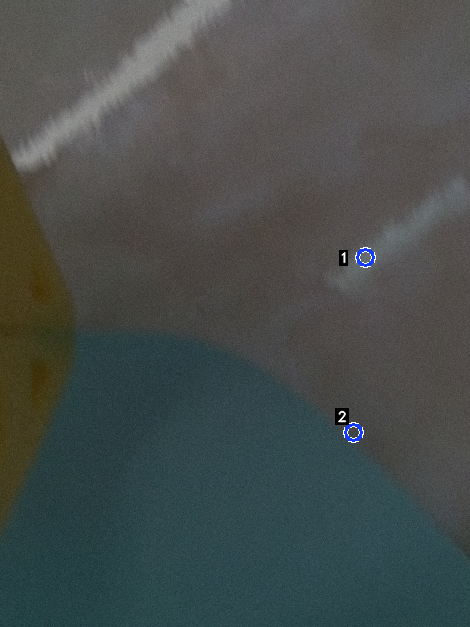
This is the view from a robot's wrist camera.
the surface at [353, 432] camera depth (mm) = 122
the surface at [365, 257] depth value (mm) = 121
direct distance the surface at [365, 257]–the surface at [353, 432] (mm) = 32
